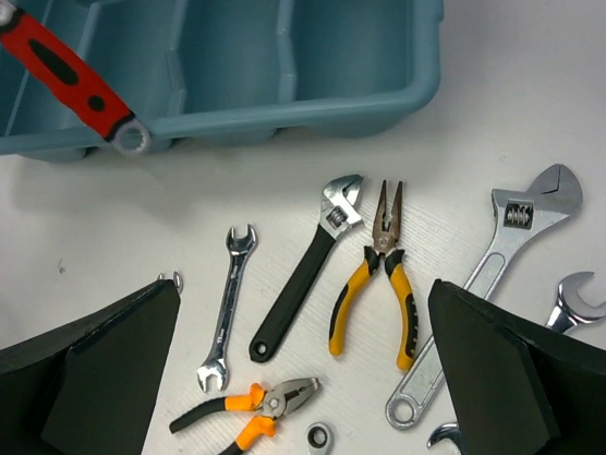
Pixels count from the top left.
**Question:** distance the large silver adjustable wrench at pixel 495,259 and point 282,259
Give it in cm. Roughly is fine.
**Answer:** 18 cm

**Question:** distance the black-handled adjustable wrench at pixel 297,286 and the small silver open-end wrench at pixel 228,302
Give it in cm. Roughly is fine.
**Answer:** 7 cm

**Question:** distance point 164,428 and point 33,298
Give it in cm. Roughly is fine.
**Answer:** 23 cm

